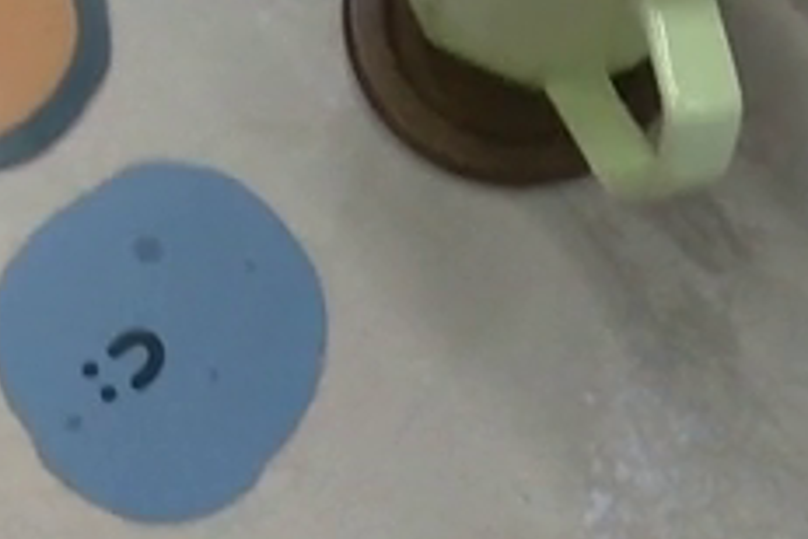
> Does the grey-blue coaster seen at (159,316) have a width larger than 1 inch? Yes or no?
Yes
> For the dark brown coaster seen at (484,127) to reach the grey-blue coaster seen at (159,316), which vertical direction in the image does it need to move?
Down
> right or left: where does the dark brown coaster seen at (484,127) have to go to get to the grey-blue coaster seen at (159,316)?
Left
